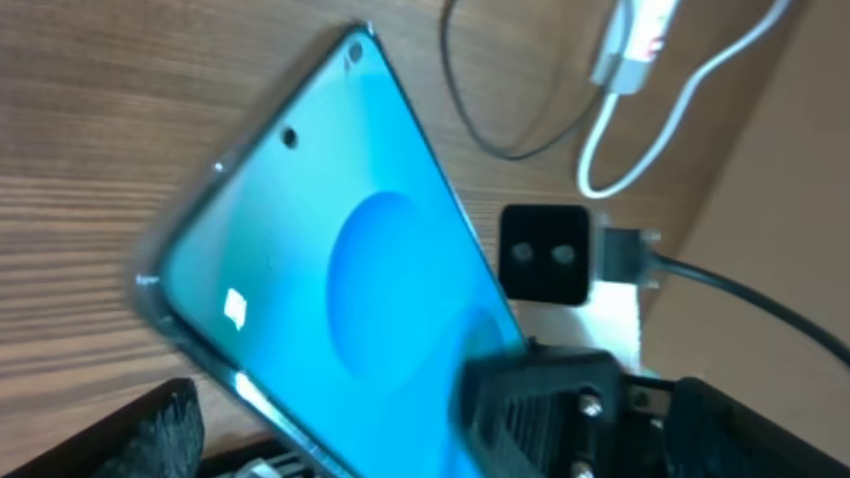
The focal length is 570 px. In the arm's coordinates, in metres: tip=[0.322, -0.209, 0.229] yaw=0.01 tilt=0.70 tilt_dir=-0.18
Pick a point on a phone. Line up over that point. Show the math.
Phone: pixel (317, 284)
Where the gripper would land: (362, 332)
Gap right in the picture ≈ -0.007 m
Gap up in the picture ≈ 0.014 m
Picture right, in the arm's axes = (cos(yaw), sin(yaw)) = (cos(0.01), sin(0.01)) = (1.000, 0.010)
Picture up, in the arm's axes = (-sin(yaw), cos(yaw)) = (-0.010, 1.000)
Move = gap right * picture right + gap up * picture up = -0.007 * (1.000, 0.010) + 0.014 * (-0.010, 1.000) = (-0.007, 0.014) m
Target = tip + move = (0.322, -0.209) + (-0.007, 0.014) = (0.315, -0.195) m
Length of the move = sqrt((-0.007)^2 + 0.014^2) = 0.016 m
Lined up to begin with (within 0.02 m)? 0.016 < 0.02, so yes
